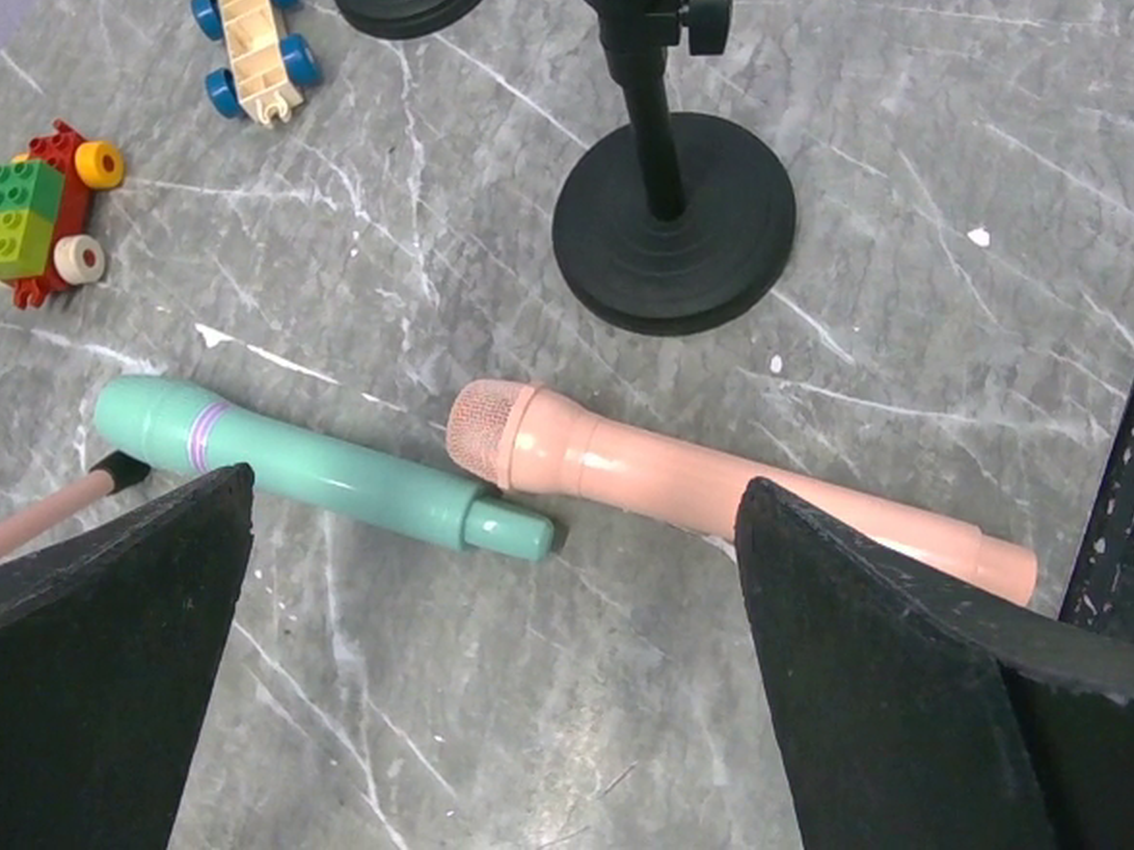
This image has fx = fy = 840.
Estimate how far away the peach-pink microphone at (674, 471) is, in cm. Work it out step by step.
Actual size ~ 23.0 cm
Edge pixels: (450, 421), (1029, 551)
Size in pixels = sqrt((1029 - 450)**2 + (551 - 421)**2) = 593 px
Depth = focal length * actual size / size in pixels = 840 * 23.0 / 593 = 32.6 cm
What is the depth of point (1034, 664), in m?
0.069
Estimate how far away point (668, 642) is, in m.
0.348
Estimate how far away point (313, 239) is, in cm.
45.8
